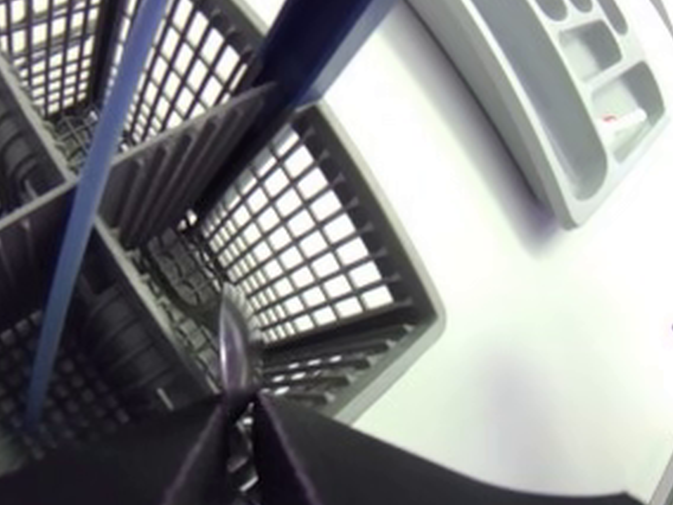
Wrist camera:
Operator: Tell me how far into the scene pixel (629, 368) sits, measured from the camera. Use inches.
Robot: 14.5 in
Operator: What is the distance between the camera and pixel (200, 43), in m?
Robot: 0.144 m
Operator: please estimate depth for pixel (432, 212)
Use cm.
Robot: 30.4 cm
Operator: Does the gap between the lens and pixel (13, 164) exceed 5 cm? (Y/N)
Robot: Y
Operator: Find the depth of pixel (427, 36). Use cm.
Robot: 34.7 cm
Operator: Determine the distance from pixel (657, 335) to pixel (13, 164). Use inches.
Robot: 18.6 in
